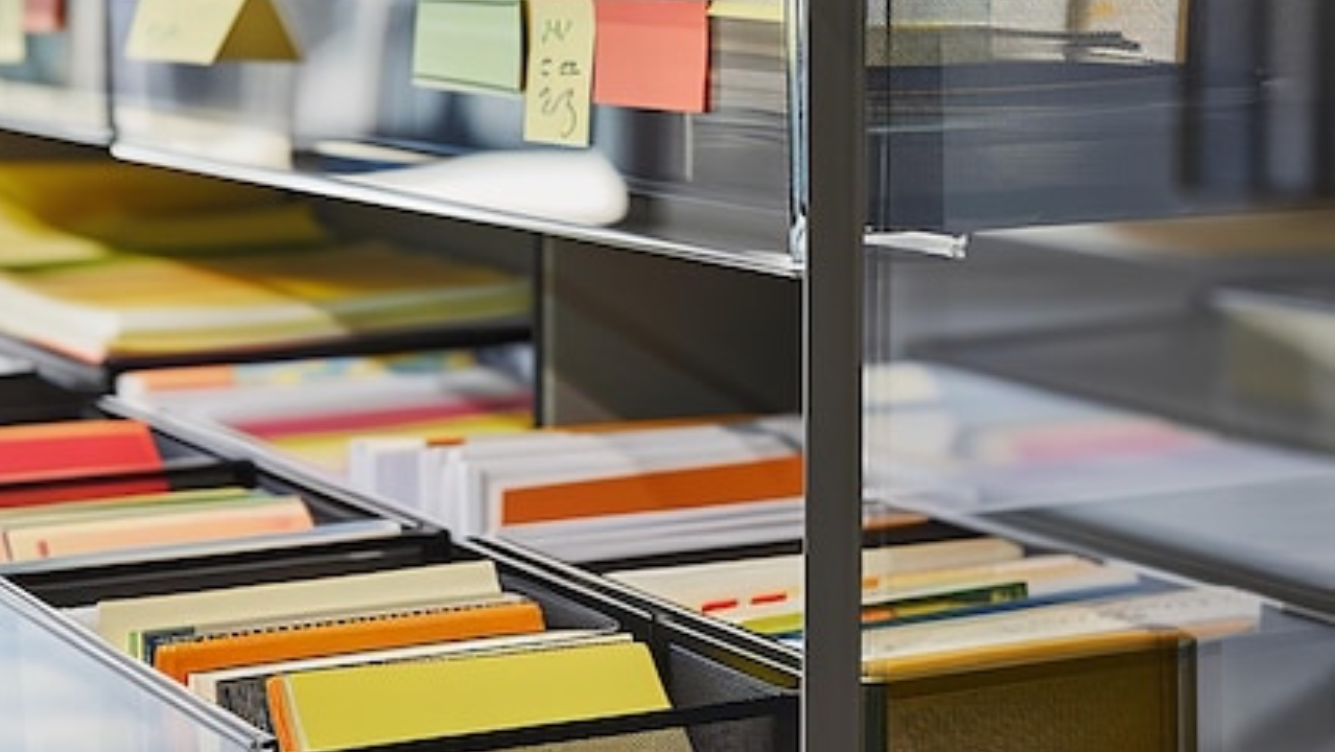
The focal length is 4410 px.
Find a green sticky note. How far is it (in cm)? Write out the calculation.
Pixel: (468, 42)
Edge pixels: (415, 39), (521, 45)
Span in the image = sqrt((521 - 415)**2 + (45 - 39)**2) = 106 px
Physical span ~ 6.0 cm
Distance from the camera = focal length * physical span / span in the image = 4410 * 6.0 / 106 = 249.6 cm
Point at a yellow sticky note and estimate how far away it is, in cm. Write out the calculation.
Pixel: (208, 26)
Edge pixels: (130, 23), (289, 32)
Span in the image = sqrt((289 - 130)**2 + (32 - 23)**2) = 159 px
Physical span ~ 10.1 cm
Distance from the camera = focal length * physical span / span in the image = 4410 * 10.1 / 159 = 280.1 cm
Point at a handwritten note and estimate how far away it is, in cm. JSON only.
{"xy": [559, 70], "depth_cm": 237.4}
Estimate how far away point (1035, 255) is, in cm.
212.0
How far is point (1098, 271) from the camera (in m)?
2.105
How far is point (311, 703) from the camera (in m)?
2.256
